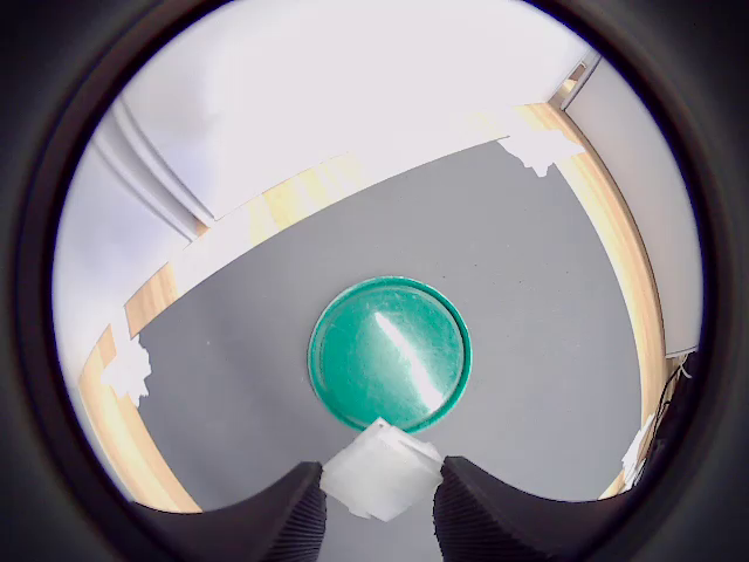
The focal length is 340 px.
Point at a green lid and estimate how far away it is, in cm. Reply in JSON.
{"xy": [389, 357], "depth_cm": 17.3}
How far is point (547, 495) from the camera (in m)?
0.159
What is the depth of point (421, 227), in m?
0.193
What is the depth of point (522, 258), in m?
0.194
